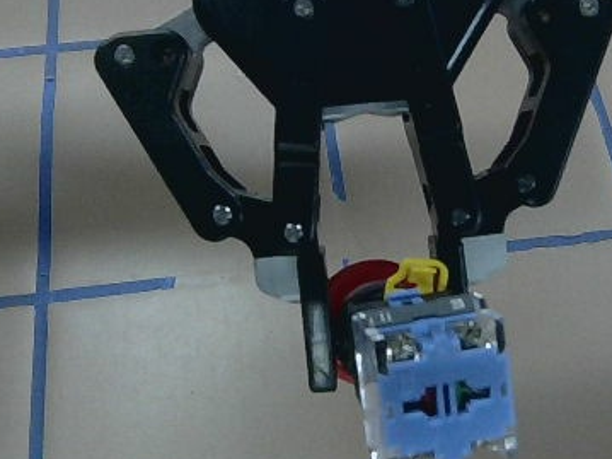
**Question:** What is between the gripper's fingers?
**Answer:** A red, yellow and blue switch-like part

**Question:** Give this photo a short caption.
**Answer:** Black gripper over a taped surface

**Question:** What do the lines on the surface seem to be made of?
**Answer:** They seem to be made of blue adhesive tape.

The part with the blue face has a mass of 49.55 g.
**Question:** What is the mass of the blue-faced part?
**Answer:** The blue-faced part has a mass of 49.55 g.

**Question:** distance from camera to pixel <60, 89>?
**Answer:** 71.4cm.

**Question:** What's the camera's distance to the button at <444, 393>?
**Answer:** 17.8cm.

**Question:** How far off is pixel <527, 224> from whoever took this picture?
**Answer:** 63.6cm.

